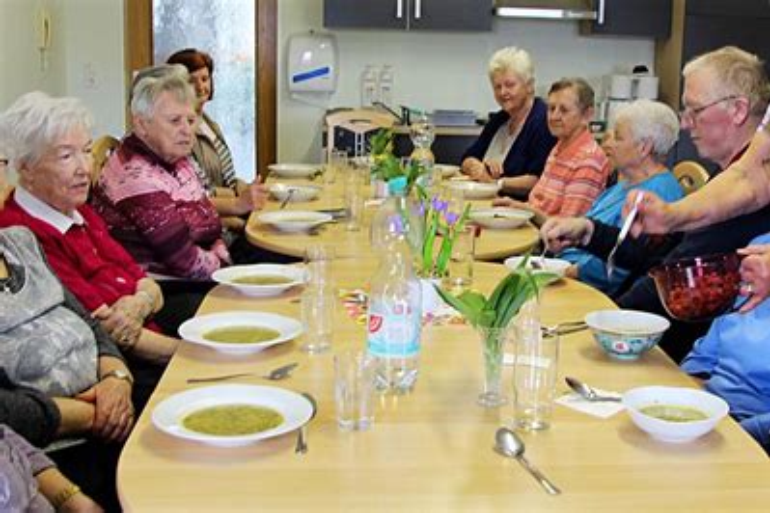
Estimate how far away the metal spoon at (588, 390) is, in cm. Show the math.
Edges: (564, 379), (620, 402)
Actual size parallel to the image plane: about 10.5 cm
Size in pixels = sqrt((620 - 564)^2 + (402 - 379)^2) = 61 px
Focal length: about 1010 px
Depth = focal length * actual size / size in pixels = 1010 * 10.5 / 61 = 173.9 cm
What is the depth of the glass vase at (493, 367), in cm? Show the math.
Edges: (493, 327), (493, 407)
Actual size parallel to the image plane: about 13.5 cm
Size in pixels = 407 - 327 = 80 px
Depth = focal length * actual size / size in pixels = 1010 * 13.5 / 80 = 170.4 cm
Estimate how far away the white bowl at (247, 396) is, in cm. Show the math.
Edges: (152, 412), (312, 418)
Actual size parallel to the image plane: about 26.2 cm
Size in pixels = sqrt((312 - 152)^2 + (418 - 412)^2) = 160 px
Depth = focal length * actual size / size in pixels = 1010 * 26.2 / 160 = 165.4 cm
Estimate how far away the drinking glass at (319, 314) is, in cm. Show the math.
Edges: (317, 283), (317, 353)
Actual size parallel to the image plane: about 13.9 cm
Size in pixels = 353 - 283 = 70 px
Depth = focal length * actual size / size in pixels = 1010 * 13.9 / 70 = 200.6 cm
